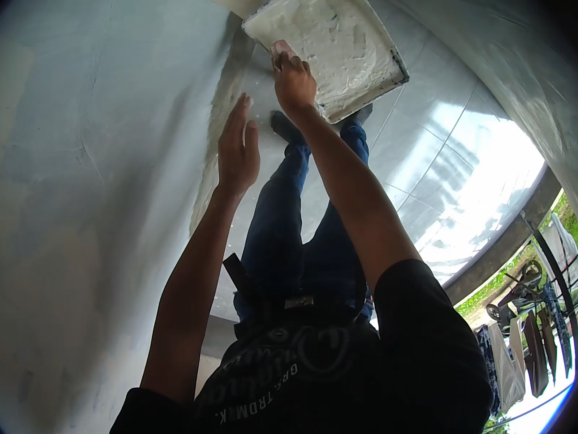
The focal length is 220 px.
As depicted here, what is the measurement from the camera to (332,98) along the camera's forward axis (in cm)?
51.1

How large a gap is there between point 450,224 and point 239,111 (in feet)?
7.842

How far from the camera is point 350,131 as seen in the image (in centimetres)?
86.0

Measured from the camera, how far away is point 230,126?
0.308 metres

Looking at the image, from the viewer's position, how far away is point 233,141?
0.303 metres

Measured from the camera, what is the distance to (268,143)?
105.4 cm

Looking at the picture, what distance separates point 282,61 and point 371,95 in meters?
0.262

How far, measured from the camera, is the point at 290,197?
0.697 metres

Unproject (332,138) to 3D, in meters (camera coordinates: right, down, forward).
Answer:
(0.073, -0.129, 0.346)

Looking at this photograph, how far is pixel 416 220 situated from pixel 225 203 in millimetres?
1383

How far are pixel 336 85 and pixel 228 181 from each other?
1.263ft

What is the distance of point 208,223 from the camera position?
0.314m

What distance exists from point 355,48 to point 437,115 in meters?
0.826

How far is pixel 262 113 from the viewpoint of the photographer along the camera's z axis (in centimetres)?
96.3

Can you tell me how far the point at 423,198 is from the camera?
1.220 meters

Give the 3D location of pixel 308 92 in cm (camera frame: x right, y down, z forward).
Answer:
(4.1, -23.2, 36.7)

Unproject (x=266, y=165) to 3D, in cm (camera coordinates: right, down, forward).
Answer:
(-11.3, -26.2, 110.5)
